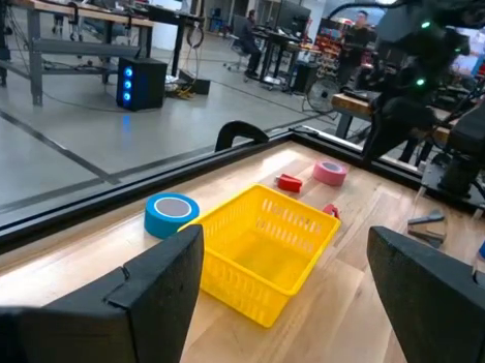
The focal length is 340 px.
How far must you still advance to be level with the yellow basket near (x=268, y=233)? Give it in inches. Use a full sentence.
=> The forward distance from the fingertips along the gripper's pointing direction to the yellow basket near (x=268, y=233) is 10.5 inches.
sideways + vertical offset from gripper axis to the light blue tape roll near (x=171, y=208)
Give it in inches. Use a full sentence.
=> Aligning the claw with the light blue tape roll near (x=171, y=208) in the gripper's own frame takes 4.2 inches left and 3.5 inches down.
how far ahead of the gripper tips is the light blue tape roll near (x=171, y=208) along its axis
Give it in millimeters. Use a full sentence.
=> The along-axis distance from the fingertips to the light blue tape roll near (x=171, y=208) works out to 242 millimeters.
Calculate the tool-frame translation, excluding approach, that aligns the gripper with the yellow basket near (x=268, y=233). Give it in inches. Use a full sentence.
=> The in-plane displacement from the gripper axis to the yellow basket near (x=268, y=233) amounts to 0.1 inches right and 5.3 inches down.
